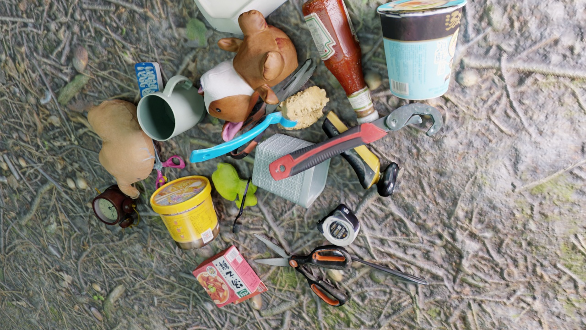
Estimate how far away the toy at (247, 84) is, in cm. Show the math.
Edges: (282, 30), (210, 115)
Actual span parallel to the image plane ≈ 18.0 cm
Span in the image = sqrt((282 - 210)^2 + (115 - 30)^2) = 111 px
Focal length ≈ 420 px
Depth = focal length * actual span / span in the image = 420 * 18.0 / 111 = 68.1 cm
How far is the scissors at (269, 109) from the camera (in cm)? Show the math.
Edges: (310, 58), (232, 158)
Actual span parallel to the image plane ≈ 21.7 cm
Span in the image = sqrt((310 - 232)^2 + (158 - 58)^2) = 127 px
Depth = focal length * actual span / span in the image = 420 * 21.7 / 127 = 71.8 cm
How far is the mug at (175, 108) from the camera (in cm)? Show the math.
Edges: (142, 129), (197, 90)
Actual span parallel to the image plane ≈ 12.1 cm
Span in the image = sqrt((197 - 142)^2 + (129 - 90)^2) = 67 px
Depth = focal length * actual span / span in the image = 420 * 12.1 / 67 = 75.9 cm
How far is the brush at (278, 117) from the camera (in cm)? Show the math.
Edges: (195, 162), (323, 89)
Actual span parallel to the image plane ≈ 22.3 cm
Span in the image = sqrt((323 - 195)^2 + (162 - 89)^2) = 147 px
Depth = focal length * actual span / span in the image = 420 * 22.3 / 147 = 63.7 cm
